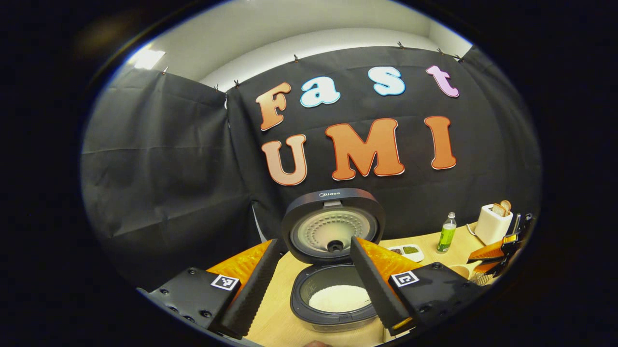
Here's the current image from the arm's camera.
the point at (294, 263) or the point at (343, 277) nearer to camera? The point at (343, 277).
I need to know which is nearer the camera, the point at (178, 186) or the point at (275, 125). The point at (178, 186).
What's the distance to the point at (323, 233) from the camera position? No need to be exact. About 330 millimeters.
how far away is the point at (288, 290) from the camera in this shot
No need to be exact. About 396 millimeters.
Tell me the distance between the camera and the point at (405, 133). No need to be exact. About 597 millimeters.
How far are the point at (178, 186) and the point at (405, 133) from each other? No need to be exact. About 1135 millimeters.
